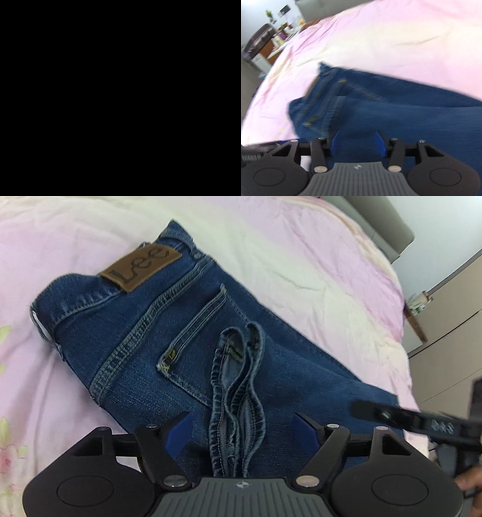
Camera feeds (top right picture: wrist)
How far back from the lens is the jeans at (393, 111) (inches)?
8.9 inches
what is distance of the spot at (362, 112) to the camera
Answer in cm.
23.7 centimeters
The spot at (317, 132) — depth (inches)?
9.6 inches
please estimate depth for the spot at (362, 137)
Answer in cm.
21.6 centimeters
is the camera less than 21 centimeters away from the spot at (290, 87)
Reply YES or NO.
NO
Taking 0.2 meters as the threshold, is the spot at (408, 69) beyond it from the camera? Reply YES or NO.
YES
